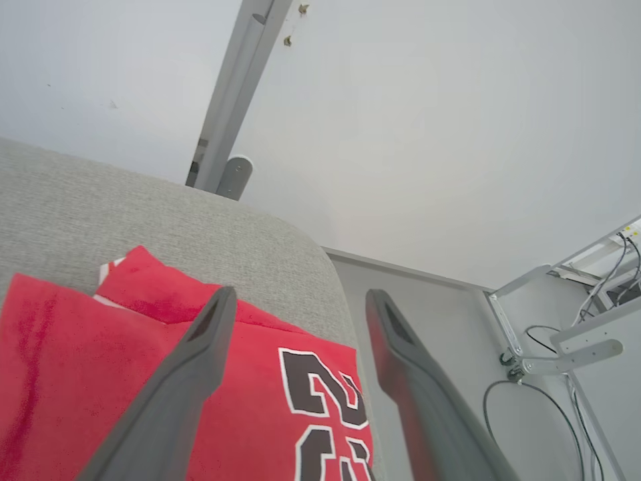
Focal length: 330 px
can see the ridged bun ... No
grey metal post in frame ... Yes
